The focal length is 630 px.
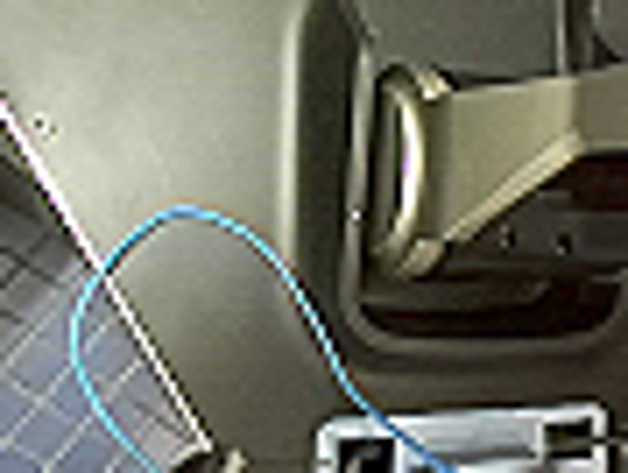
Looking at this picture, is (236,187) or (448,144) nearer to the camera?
(448,144)

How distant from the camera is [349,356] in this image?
15.60 inches

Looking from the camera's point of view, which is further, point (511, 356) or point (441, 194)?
point (511, 356)

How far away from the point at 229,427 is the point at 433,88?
0.762ft

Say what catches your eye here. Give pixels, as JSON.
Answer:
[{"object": "thin blue cable", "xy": [186, 215]}]

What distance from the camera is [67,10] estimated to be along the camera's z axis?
360mm

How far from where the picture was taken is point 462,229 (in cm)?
30.5

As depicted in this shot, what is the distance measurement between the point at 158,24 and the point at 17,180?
129mm

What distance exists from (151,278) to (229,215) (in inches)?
2.31

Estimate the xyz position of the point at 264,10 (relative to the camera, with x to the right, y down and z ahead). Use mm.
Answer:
(-31, -141, 394)

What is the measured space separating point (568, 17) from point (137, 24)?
1.099 ft

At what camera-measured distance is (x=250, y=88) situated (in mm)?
388

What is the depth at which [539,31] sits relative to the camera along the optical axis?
0.497m

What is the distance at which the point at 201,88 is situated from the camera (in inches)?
14.97

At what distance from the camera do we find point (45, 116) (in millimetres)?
355

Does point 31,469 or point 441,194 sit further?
point 31,469

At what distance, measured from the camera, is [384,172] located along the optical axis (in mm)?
352

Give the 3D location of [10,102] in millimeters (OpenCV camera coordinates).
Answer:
(-168, -74, 350)
